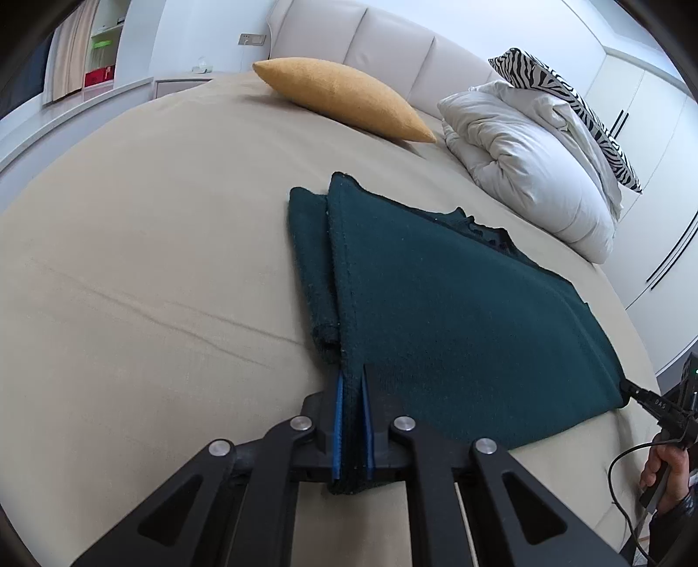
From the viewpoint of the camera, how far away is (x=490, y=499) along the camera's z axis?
45 millimetres

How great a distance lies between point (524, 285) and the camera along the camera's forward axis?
0.252 m

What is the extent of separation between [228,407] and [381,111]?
55.3 centimetres

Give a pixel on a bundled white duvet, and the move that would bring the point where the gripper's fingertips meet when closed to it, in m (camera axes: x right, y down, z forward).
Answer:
(528, 166), offset (0.370, -0.314, 0.285)

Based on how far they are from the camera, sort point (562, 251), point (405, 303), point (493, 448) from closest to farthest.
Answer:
point (493, 448), point (405, 303), point (562, 251)

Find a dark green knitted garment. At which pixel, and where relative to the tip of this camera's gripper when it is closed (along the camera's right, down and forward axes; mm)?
(458,314), offset (78, -25, 51)

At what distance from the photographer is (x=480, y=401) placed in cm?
14.9

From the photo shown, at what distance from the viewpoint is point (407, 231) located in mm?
220

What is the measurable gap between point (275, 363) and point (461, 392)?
110 millimetres

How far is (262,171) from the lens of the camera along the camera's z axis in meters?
0.235

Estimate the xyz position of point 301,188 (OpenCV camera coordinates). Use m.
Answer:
(-0.043, -0.099, 0.220)

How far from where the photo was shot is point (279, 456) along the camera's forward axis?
0.062 meters

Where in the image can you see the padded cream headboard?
(393,48)

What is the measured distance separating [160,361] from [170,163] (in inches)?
8.33

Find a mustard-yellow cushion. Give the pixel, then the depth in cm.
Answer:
(345,98), 41.6 cm

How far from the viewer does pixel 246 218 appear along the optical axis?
0.599 feet

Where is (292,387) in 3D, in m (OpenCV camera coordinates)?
(-0.028, 0.041, 0.121)

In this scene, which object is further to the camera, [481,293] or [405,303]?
[481,293]

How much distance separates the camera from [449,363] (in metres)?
0.157

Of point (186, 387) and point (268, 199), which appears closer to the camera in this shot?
point (186, 387)

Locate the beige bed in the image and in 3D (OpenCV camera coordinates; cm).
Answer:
[153, 244], at (-12.8, -3.6, 13.7)

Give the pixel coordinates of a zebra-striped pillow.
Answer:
(569, 97)

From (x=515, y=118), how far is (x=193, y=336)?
0.737 m
